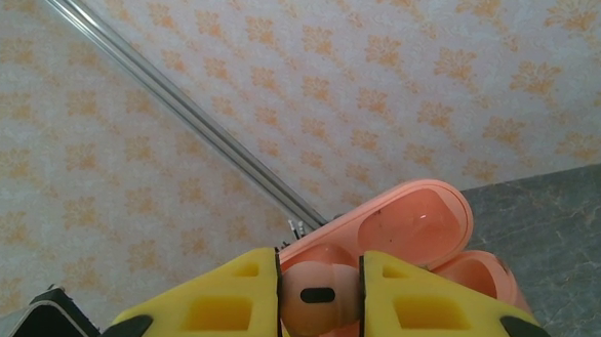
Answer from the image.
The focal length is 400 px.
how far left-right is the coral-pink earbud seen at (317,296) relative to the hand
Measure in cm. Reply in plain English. Relative to the jaws, the side-to-side position of the coral-pink earbud seen at (317,296) is 0.2cm to the left.
